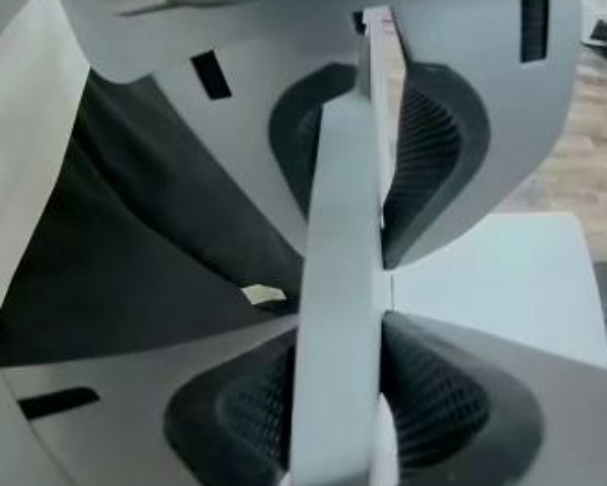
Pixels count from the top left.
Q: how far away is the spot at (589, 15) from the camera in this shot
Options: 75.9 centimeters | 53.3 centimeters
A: 75.9 centimeters
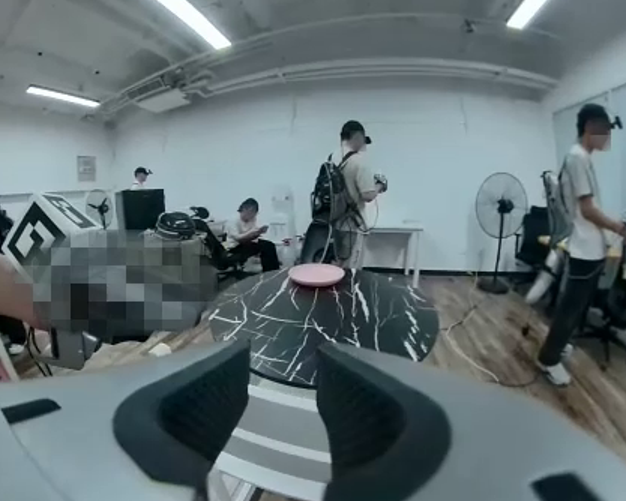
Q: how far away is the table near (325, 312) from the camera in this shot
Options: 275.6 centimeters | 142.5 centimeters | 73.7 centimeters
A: 73.7 centimeters
